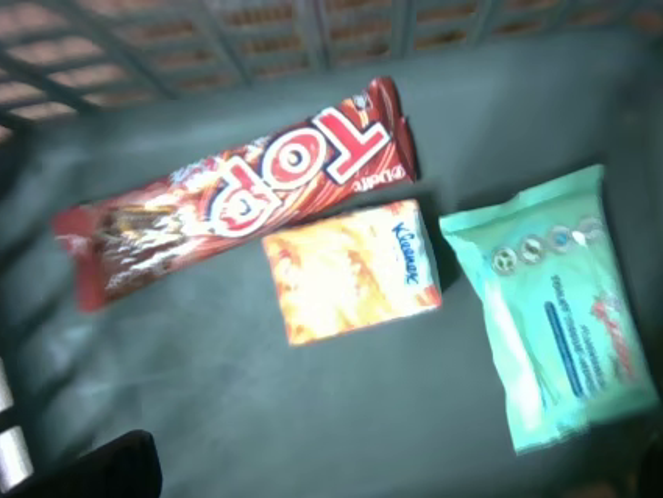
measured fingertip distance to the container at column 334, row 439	18.0 cm
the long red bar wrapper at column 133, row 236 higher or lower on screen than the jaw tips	higher
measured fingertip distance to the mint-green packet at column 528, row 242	17.0 cm
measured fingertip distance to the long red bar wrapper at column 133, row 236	19.3 cm
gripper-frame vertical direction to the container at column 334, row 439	down
